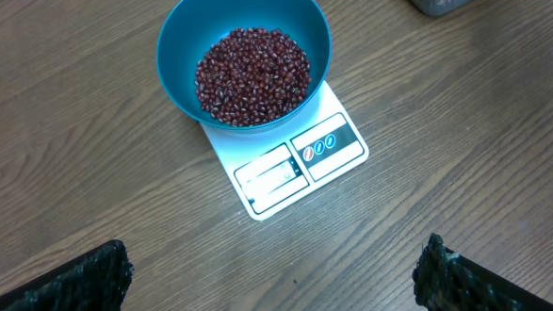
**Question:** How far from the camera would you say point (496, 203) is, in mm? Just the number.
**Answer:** 335

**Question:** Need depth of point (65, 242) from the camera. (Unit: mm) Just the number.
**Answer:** 354

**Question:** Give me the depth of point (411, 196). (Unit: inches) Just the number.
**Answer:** 13.5

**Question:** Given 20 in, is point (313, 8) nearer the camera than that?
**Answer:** Yep.

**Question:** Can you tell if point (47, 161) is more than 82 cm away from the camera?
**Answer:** Nope.

